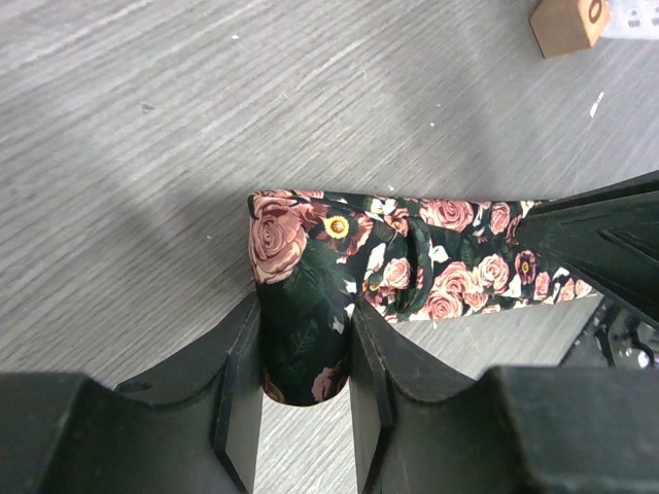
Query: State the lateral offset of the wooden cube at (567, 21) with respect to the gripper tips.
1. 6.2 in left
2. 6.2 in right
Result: 2. 6.2 in right
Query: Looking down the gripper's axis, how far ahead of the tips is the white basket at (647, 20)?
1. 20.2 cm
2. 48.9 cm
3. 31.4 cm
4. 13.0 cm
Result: 1. 20.2 cm
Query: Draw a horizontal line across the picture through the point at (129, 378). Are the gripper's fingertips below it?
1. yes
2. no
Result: 2. no
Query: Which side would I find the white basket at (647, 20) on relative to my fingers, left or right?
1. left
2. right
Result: 2. right
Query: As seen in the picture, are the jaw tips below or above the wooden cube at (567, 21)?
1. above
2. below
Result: 2. below
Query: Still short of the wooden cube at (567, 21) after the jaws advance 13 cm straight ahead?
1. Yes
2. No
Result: 1. Yes
